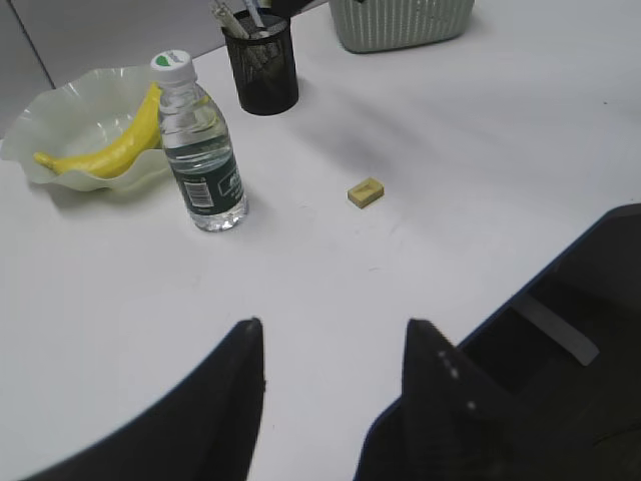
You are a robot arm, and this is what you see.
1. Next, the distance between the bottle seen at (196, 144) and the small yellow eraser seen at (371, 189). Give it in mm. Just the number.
177
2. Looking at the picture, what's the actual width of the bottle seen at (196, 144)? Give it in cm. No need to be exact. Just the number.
5
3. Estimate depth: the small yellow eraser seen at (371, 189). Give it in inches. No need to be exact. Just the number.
19
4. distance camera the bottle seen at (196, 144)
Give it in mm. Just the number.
414
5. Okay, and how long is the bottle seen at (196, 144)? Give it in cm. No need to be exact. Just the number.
17
